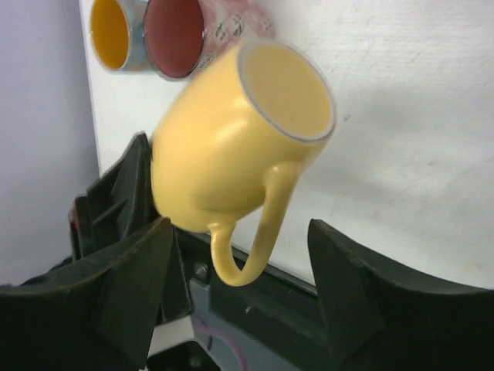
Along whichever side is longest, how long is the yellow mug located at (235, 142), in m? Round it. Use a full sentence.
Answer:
The object referred to as the yellow mug located at (235, 142) is roughly 0.12 metres long.
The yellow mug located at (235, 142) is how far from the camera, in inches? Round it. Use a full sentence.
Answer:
Looking through the camera, the yellow mug located at (235, 142) is about 5 inches away.
